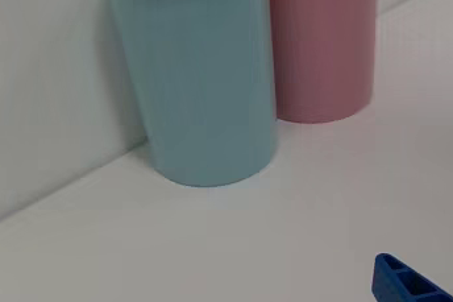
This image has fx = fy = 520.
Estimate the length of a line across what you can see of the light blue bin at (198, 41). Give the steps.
Actual size ≈ 14.5 cm
Edge pixels: (128, 67), (271, 60)
Size in pixels = √((271 − 128)² + (67 − 60)²) = 143 px
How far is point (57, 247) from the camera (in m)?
0.526
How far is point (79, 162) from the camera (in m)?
0.612
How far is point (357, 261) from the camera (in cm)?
43.9
